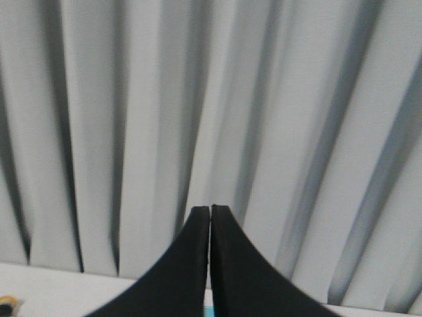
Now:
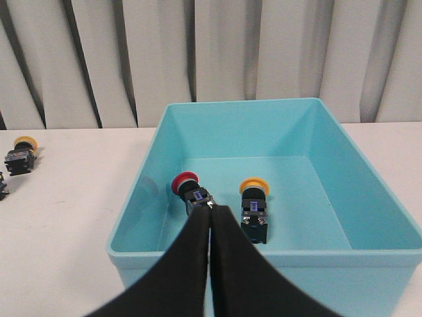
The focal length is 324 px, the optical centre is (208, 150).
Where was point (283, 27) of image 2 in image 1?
[264, 223]
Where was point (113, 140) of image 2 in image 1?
[92, 294]
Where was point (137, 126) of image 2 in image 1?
[117, 275]
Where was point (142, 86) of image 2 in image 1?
[128, 247]
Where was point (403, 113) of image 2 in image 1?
[367, 299]
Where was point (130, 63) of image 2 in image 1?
[119, 228]
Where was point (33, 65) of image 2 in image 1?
[26, 213]
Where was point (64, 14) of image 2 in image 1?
[63, 182]
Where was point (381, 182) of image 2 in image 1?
out of view
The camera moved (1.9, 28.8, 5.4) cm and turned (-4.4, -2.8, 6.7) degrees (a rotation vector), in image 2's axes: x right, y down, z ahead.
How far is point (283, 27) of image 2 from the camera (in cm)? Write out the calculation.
Match in image 1: (264, 223)
Lens distortion: small
Corrected for the turn = (264, 223) rotated by (4.4, 2.8, -6.7) degrees = (286, 190)
Parallax in y = 190 - 27 = 163 px
Pixels from centre = 190 - 150 = 40 px
Depth = (focal length * move down - pixels from centre * move ahead) / parallax = (324 * 28.8 - 40 * 5.4) / 163 = (9331.2 - 216) / 163 = 9115.2 / 163 = 55.9 cm
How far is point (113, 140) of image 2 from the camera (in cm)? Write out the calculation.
Match in image 1: (92, 294)
Lens distortion: small
Corrected for the turn = (92, 294) rotated by (4.4, 2.8, -6.7) degrees = (128, 274)
Parallax in y = 274 - 140 = 134 px
Pixels from centre = 274 - 150 = 124 px
Depth = (focal length * move down - pixels from centre * move ahead) / parallax = (324 * 28.8 - 124 * 5.4) / 134 = (9331.2 - 669.6) / 134 = 8661.6 / 134 = 64.6 cm
